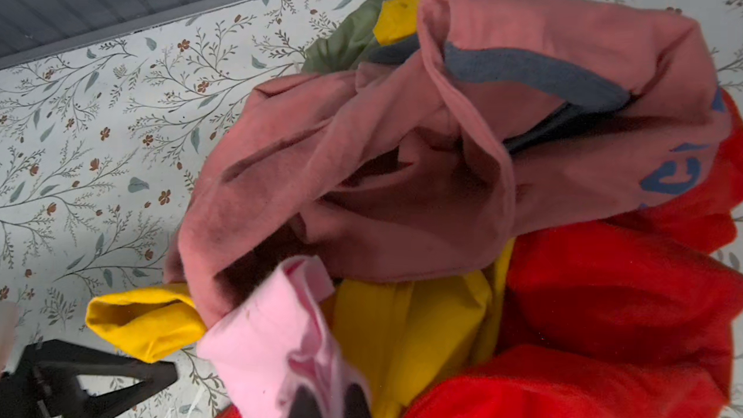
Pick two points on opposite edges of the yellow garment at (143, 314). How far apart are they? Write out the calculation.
Actual size ≈ 4.2 cm
Endpoints: (139, 288), (153, 362)
Size in pixels = sqrt((153 - 139)^2 + (362 - 288)^2) = 75 px
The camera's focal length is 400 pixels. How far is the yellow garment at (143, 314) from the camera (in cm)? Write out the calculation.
Depth = focal length * actual size / size in pixels = 400 * 4.2 / 75 = 22.4 cm
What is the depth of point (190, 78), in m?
0.487
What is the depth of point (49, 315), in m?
0.441
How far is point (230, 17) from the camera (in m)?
0.499
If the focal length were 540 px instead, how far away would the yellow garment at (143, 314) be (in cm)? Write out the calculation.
Depth = focal length * actual size / size in pixels = 540 * 4.2 / 75 = 30.2 cm
